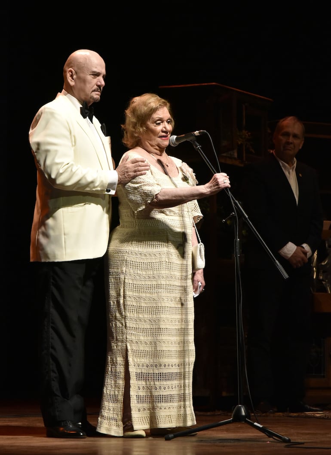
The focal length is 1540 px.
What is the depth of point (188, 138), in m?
6.988
